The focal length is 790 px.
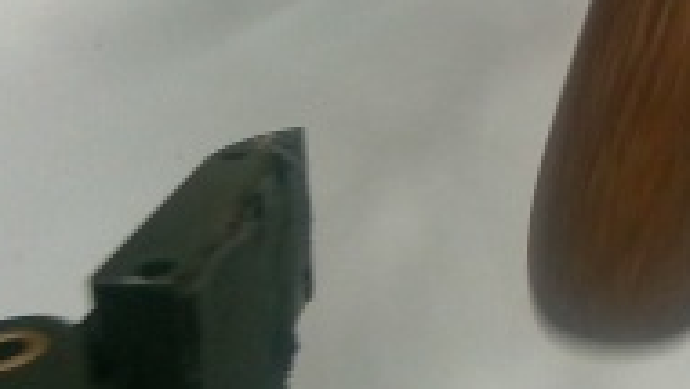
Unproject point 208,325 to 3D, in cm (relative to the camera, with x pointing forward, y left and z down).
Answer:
(7.4, 1.2, 1.2)

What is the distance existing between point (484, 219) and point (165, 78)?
0.098 m

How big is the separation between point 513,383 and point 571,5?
14.1 centimetres

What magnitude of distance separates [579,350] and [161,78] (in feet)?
0.446

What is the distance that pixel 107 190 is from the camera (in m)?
0.207

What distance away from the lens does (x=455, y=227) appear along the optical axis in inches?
7.91

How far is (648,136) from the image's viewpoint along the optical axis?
3.18 inches

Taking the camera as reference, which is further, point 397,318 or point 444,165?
point 444,165

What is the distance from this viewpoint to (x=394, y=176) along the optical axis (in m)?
0.211

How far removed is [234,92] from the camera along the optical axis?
228 mm

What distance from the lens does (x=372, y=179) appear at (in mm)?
210

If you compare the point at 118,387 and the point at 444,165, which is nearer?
the point at 118,387

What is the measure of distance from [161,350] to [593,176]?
47 millimetres

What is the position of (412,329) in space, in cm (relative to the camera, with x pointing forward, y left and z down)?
(18.3, -1.6, 3.1)

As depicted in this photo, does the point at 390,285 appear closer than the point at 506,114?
Yes

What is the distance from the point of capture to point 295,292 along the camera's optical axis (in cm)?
10.0

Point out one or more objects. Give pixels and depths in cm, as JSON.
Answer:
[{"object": "handle", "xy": [684, 34], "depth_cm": 7.7}]

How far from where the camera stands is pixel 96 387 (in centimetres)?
7.0
